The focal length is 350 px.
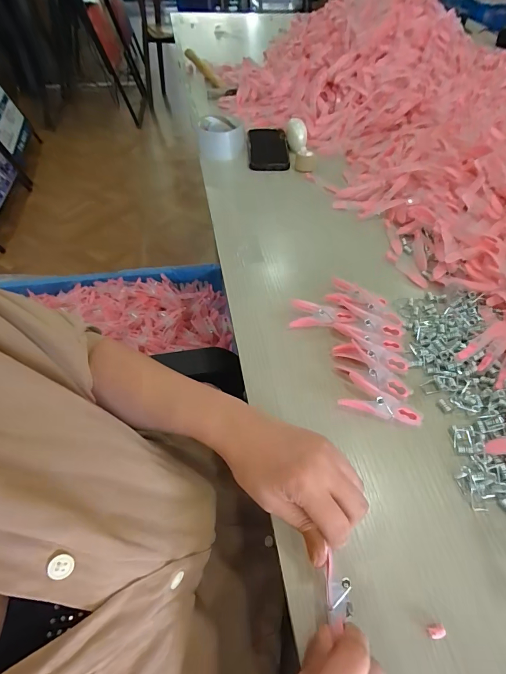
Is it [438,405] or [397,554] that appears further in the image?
[438,405]

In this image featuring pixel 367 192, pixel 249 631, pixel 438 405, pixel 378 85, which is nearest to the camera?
pixel 249 631

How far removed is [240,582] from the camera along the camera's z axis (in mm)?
305

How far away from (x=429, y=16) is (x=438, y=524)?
1044 millimetres

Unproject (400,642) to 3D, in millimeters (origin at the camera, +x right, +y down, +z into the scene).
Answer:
(103, 214, 218)

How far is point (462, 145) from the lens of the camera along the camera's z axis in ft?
1.79

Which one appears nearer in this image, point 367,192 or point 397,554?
point 397,554

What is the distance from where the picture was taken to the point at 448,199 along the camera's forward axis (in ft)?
1.66

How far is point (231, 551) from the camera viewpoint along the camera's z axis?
31.7 cm

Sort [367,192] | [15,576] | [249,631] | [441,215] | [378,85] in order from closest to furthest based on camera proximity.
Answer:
1. [15,576]
2. [249,631]
3. [441,215]
4. [367,192]
5. [378,85]

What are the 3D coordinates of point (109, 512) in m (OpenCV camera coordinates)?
(-0.083, 0.103, 0.197)

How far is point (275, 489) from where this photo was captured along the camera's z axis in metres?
0.24

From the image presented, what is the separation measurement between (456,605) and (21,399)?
0.33 metres

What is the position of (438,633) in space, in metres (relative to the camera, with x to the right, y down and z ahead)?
(0.128, 0.205, 0.215)

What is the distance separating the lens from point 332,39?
770mm

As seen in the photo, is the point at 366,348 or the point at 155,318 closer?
the point at 366,348

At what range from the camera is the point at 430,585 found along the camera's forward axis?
24.0 cm

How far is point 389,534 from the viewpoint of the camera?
0.868 ft

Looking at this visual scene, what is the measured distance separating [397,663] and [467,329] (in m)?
0.32

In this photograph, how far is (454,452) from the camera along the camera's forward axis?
0.990 feet

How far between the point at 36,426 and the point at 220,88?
35.48 inches

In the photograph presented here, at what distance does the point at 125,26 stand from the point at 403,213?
235.4 centimetres

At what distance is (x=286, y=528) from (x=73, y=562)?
0.505 feet
